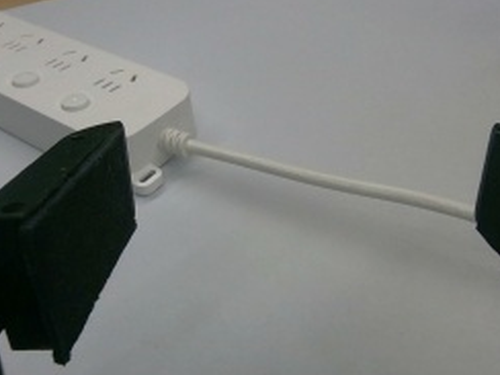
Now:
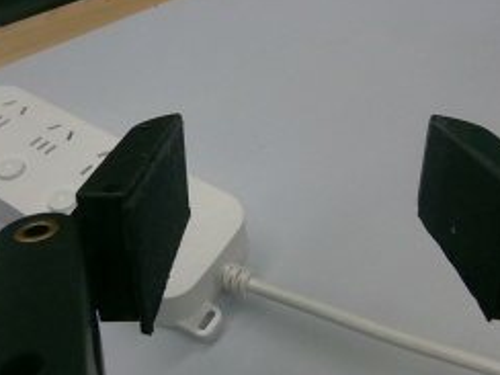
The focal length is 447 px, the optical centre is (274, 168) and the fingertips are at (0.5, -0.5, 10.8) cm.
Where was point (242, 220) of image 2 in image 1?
[187, 95]
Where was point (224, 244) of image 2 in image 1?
[164, 111]
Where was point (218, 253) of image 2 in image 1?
[157, 116]
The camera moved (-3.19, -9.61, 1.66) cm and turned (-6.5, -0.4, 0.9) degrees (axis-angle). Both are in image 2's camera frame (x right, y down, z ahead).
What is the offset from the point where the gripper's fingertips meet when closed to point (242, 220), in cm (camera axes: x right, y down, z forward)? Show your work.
Match in image 1: (187, 95)
Lens distortion: small
Corrected for the turn = (187, 95) rotated by (6.5, 0.4, -0.9) degrees = (187, 43)
Shift in y = 43 - 220 = -177 px
Pixels from centre = 43 - 168 = -125 px
Depth = (focal length × move down - pixels from centre × move ahead) / shift = (447 × (-9.61) - (-125) × 1.66) / (-177) = (-4295.67 - (-207.5)) / (-177) = -4088.17 / (-177) = 23.1 cm
Right of the camera = (x - centre x) × depth / focal length = (242 - 274) × 23.1 / 447 = -1.7 cm
Down from the camera = (y - centre y) × depth / focal length = (220 - 168) × 23.1 / 447 = 2.7 cm
From the fingertips = (right, down, depth) - fingertips = (-1.7, 2.7, 23.1) - (0.5, -0.5, 10.8) = (-2.2, 3.2, 12.3) cm
Between the fingers? no
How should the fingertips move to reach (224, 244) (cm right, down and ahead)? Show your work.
Match in image 1: (164, 111)
Lens distortion: small
Corrected for the turn = (164, 111) rotated by (6.5, 0.4, -0.9) degrees = (164, 60)
Shift in y = 60 - 244 = -184 px
Pixels from centre = 60 - 168 = -108 px
Depth = (focal length × move down - pixels from centre × move ahead) / shift = (447 × (-9.61) - (-108) × 1.66) / (-184) = (-4295.67 - (-179.28)) / (-184) = -4116.39 / (-184) = 22.4 cm
Right of the camera = (x - centre x) × depth / focal length = (224 - 274) × 22.4 / 447 = -2.5 cm
Down from the camera = (y - centre y) × depth / focal length = (244 - 168) × 22.4 / 447 = 3.8 cm
From the fingertips = (right, down, depth) - fingertips = (-2.5, 3.8, 22.4) - (0.5, -0.5, 10.8) = (-3.0, 4.3, 11.6) cm
Between the fingers? no
